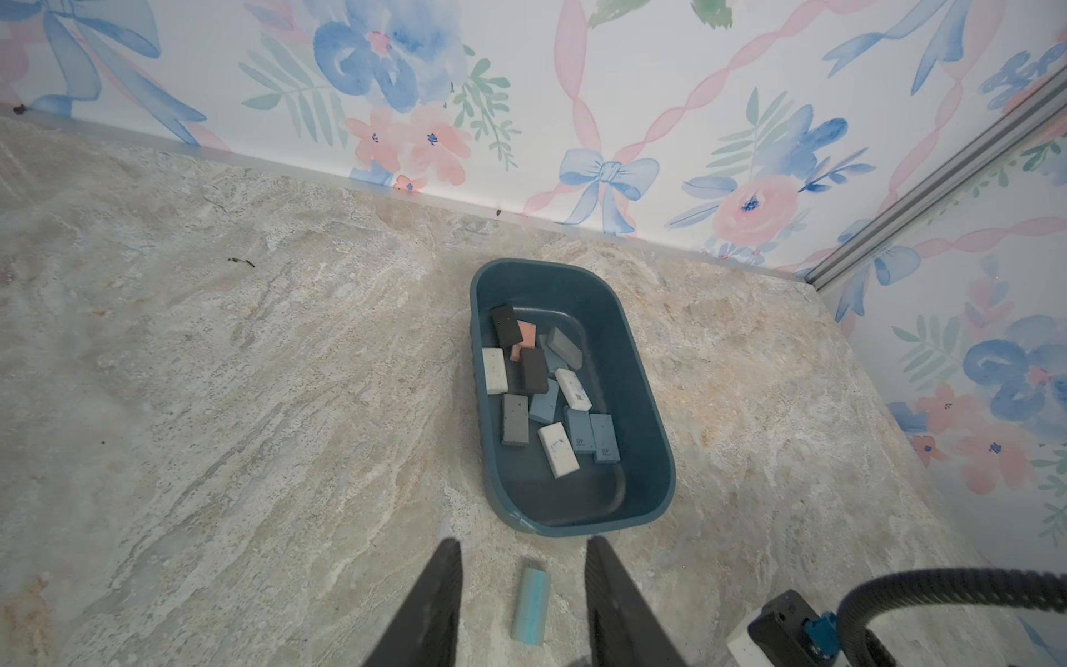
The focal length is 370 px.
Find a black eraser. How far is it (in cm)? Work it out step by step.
Pixel: (505, 325)
Edges: (499, 306), (512, 345)
Apparent span = sqrt((512 - 499)^2 + (345 - 306)^2) = 41 px
Physical span: about 4.5 cm
Distance from the camera = focal length * physical span / apparent span = 370 * 4.5 / 41 = 40.6 cm
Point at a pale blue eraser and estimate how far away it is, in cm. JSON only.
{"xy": [531, 610], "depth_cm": 27.4}
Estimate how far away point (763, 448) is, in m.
0.450
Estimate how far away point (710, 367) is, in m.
0.494
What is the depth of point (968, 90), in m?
0.481
